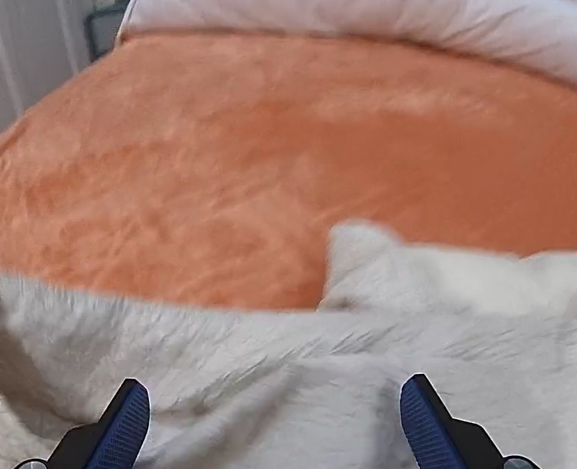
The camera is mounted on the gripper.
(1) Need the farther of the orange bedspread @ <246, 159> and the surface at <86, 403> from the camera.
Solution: the orange bedspread @ <246, 159>
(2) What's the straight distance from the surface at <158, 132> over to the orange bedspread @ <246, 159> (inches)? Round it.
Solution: 5 in
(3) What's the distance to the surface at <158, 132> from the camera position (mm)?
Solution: 432 mm
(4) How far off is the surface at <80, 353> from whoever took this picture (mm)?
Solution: 157 mm
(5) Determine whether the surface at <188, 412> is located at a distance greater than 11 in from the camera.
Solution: no
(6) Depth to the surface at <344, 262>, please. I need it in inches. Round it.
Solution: 9 in
